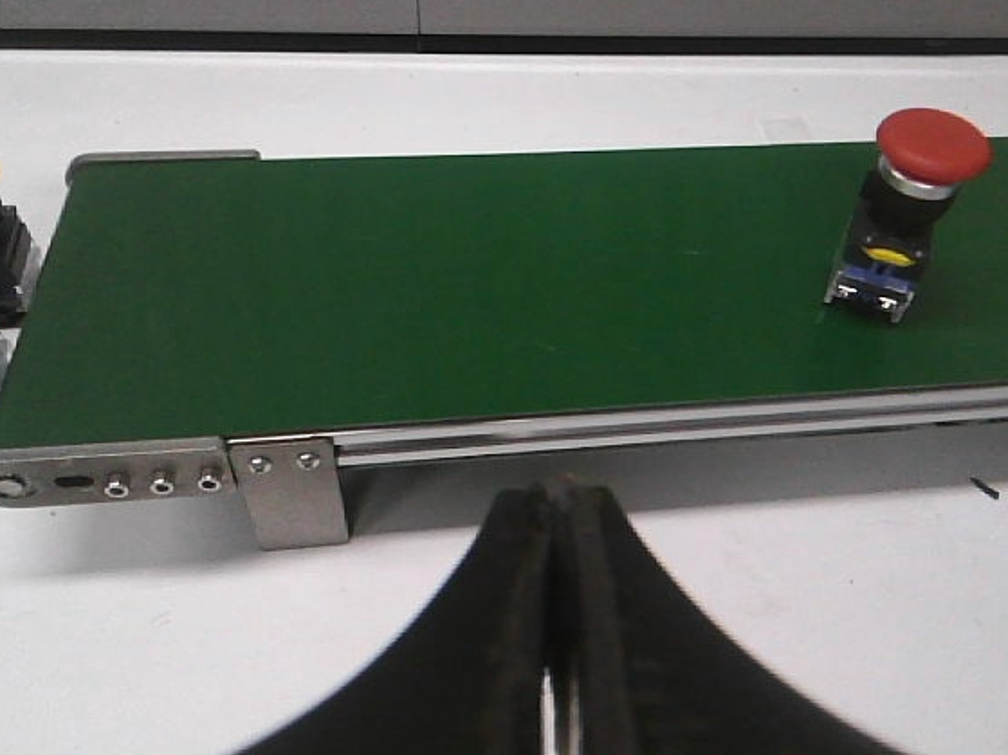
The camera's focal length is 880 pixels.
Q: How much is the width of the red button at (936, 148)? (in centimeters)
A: It measures about 3.7 centimeters.
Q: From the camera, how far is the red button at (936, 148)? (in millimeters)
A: 307 millimeters, roughly.
